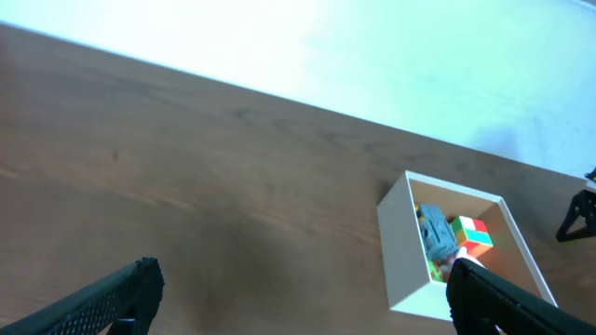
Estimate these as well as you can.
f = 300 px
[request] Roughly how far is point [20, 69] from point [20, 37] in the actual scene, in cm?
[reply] 11.1
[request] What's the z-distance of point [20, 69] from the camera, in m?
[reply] 0.539
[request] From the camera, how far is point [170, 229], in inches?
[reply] 16.5
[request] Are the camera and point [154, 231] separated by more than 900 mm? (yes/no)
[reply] no
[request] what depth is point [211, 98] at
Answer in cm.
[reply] 62.8
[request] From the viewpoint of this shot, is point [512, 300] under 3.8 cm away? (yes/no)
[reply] no
